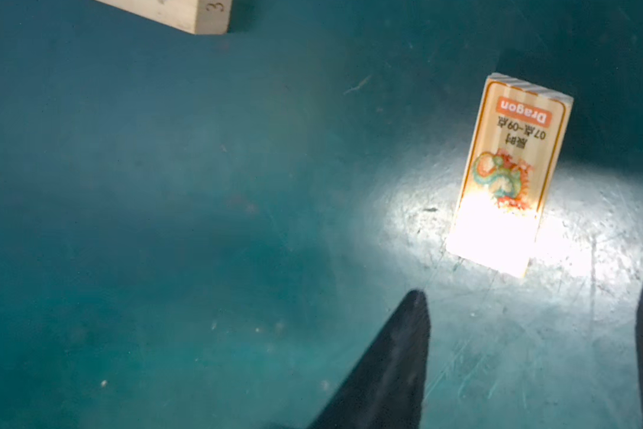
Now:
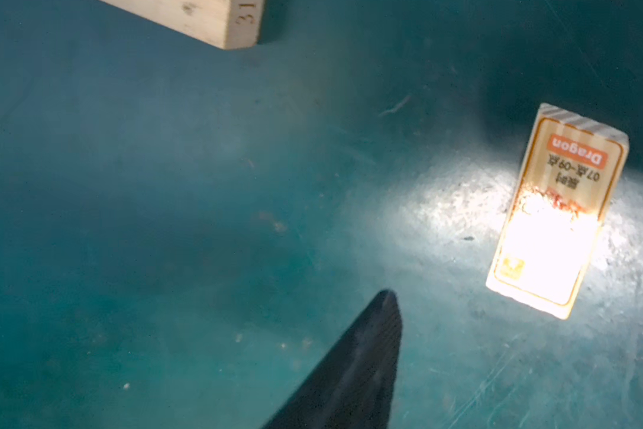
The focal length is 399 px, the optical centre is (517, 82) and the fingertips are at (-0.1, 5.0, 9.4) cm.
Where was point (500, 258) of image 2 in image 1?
[458, 224]
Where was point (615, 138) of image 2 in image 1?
[559, 98]
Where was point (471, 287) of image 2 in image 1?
[435, 258]
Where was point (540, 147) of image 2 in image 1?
[489, 110]
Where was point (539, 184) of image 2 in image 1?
[490, 146]
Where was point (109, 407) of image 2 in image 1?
[86, 407]
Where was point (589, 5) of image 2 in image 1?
out of view
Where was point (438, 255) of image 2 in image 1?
[404, 229]
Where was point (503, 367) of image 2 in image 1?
[470, 337]
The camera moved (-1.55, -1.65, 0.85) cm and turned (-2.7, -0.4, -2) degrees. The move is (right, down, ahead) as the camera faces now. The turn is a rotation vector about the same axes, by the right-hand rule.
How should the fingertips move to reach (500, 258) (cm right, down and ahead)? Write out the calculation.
In image 1: (458, 224)
Lens distortion: small
Without the rotation = (458, 224) rotated by (2.7, 0.4, 2) degrees = (457, 201)
Shift in y = 201 - 258 = -57 px
Pixels from centre = 201 - 82 = 119 px
Depth = (focal length * move down - pixels from centre * move ahead) / shift = (399 * (-1.65) - 119 * 0.85) / (-57) = (-658.35 - 101.15) / (-57) = -759.5 / (-57) = 13.3 cm
Right of the camera ≈ -0.6 cm
Down from the camera ≈ 5.5 cm
From the fingertips = (right, down, depth) - fingertips = (-0.6, 5.5, 13.3) - (-0.1, 5.0, 9.4) = (-0.5, 0.5, 3.9) cm
Between the fingers? no
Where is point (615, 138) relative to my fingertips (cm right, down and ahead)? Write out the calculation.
In image 1: (559, 98)
Lens distortion: small
Without the rotation = (559, 98) rotated by (2.7, 0.4, 2) degrees = (562, 81)
Shift in y = 81 - 138 = -57 px
Pixels from centre = 81 - 82 = -1 px
Depth = (focal length * move down - pixels from centre * move ahead) / shift = (399 * (-1.65) - (-1) * 0.85) / (-57) = (-658.35 - (-0.85)) / (-57) = -657.5 / (-57) = 11.5 cm
Right of the camera = (x - centre x) * depth / focal length = (615 - 517) * 11.5 / 399 = 2.8 cm
Down from the camera = (y - centre y) * depth / focal length = (138 - 82) * 11.5 / 399 = 1.6 cm
From the fingertips = (right, down, depth) - fingertips = (2.8, 1.6, 11.5) - (-0.1, 5.0, 9.4) = (2.9, -3.4, 2.1) cm
Between the fingers? no
